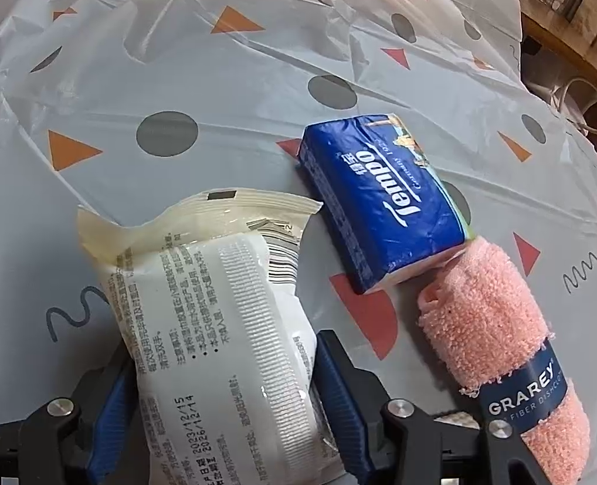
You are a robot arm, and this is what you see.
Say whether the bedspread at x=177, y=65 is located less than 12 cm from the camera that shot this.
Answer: no
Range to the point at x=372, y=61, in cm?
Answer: 23.1 cm
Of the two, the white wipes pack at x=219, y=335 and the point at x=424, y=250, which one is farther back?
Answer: the point at x=424, y=250
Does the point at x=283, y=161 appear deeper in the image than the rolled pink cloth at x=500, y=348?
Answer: yes
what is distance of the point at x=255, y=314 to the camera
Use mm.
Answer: 91 mm
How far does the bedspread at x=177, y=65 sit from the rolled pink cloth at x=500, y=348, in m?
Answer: 0.214 m
